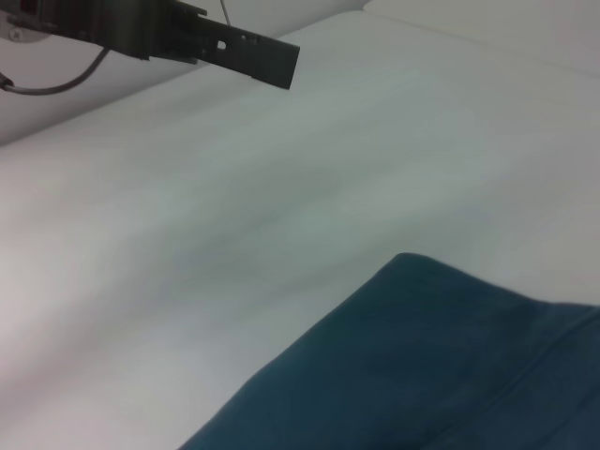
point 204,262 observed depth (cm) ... 40
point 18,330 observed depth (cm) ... 40
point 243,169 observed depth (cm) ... 51
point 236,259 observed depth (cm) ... 40
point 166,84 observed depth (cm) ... 77
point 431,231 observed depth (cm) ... 37
